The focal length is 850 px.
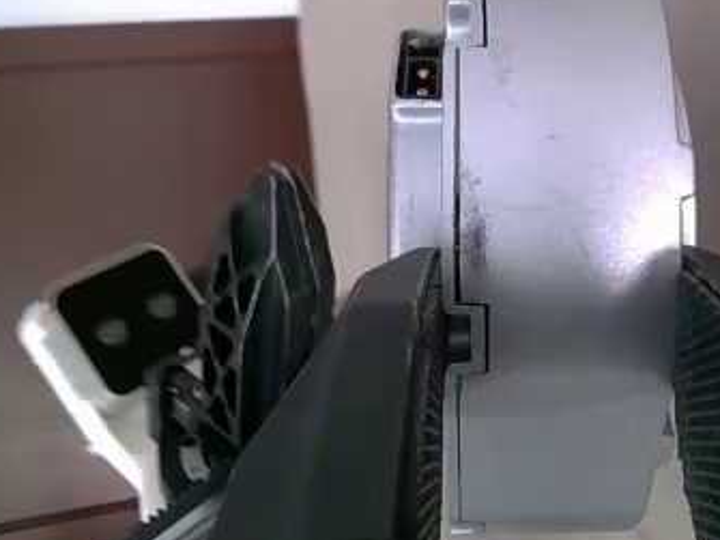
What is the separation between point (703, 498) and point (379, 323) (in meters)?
0.038

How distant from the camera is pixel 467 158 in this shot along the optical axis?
0.093 metres

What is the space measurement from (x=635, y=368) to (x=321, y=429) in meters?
0.041

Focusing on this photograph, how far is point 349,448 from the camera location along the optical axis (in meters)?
0.067

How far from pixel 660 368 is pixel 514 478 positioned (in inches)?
0.87

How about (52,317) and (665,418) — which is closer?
(665,418)

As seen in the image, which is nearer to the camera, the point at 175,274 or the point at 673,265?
the point at 673,265

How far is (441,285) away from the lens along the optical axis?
9.2cm

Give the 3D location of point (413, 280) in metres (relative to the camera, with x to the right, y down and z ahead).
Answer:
(0.005, 0.001, 0.085)

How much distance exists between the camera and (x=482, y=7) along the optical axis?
3.93 inches

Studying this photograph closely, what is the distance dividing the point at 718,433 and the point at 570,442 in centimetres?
2.3

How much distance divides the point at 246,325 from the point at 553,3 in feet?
0.373

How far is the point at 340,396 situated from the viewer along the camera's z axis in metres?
0.071

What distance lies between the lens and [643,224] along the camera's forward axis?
9.0cm

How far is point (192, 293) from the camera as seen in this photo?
0.973 feet

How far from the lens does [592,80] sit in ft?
0.308

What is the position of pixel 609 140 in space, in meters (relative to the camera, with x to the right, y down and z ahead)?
(0.028, -0.014, 0.091)

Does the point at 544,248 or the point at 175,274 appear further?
the point at 175,274

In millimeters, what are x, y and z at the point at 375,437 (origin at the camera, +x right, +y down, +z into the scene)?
(1, 13, 67)

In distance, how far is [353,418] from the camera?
69 mm
